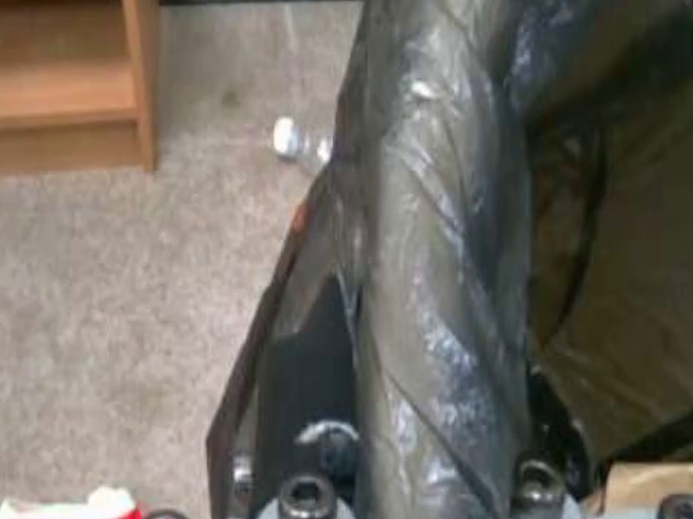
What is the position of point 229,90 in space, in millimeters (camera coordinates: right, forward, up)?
(-146, 894, 157)

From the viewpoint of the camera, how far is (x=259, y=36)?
0.975 metres

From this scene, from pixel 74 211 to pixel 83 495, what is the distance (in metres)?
0.277

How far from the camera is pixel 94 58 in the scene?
2.641 feet

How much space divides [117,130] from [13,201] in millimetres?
125

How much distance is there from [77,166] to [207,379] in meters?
0.284

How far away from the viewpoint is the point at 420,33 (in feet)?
0.427

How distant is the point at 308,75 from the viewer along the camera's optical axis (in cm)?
92.5

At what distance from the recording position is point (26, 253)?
0.698 m

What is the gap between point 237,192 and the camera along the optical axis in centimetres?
77.9

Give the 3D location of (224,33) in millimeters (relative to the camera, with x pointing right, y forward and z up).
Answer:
(-165, 974, 228)

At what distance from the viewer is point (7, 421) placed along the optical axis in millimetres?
576

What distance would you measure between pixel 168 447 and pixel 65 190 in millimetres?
300

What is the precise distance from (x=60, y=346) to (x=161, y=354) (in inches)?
3.72

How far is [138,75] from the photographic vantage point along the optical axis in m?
0.733

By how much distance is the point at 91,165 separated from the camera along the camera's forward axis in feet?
2.566

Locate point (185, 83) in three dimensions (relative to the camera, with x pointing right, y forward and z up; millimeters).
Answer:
(-202, 897, 165)
